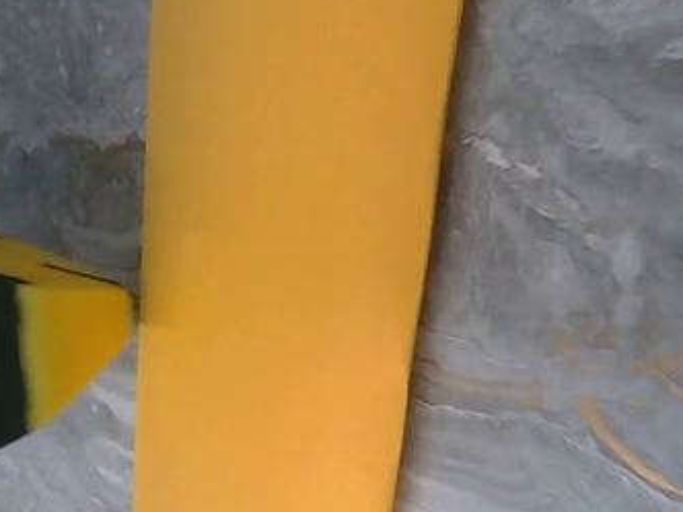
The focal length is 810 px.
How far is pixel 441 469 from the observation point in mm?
162

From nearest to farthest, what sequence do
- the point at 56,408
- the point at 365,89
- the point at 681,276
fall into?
the point at 681,276 → the point at 365,89 → the point at 56,408

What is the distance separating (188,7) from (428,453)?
0.384 ft

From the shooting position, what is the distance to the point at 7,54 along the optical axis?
25.0cm

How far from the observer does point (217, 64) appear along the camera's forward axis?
19.0cm

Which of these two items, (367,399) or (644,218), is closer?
(644,218)

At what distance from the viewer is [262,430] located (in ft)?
0.631

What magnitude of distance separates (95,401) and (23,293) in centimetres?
7.1

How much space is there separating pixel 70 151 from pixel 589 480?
168 mm

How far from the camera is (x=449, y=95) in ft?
0.504

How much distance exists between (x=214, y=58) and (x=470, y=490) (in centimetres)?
11.2

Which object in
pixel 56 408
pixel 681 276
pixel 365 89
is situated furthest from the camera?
pixel 56 408

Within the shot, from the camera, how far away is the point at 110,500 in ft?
0.788

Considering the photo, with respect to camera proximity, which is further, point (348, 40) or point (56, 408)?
point (56, 408)

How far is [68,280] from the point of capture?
19.6cm

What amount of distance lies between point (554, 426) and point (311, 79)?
8.6cm

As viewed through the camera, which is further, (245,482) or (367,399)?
(245,482)

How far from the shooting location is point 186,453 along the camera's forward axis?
0.697 ft

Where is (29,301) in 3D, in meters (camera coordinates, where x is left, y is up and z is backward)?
(0.068, -0.010, -0.179)

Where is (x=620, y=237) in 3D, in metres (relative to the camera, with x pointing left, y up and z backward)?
(-0.047, 0.003, -0.135)

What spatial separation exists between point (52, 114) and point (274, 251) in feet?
0.313

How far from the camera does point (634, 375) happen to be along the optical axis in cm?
13.5

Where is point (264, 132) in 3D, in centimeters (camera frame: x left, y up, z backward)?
(1.7, 2.7, -18.2)
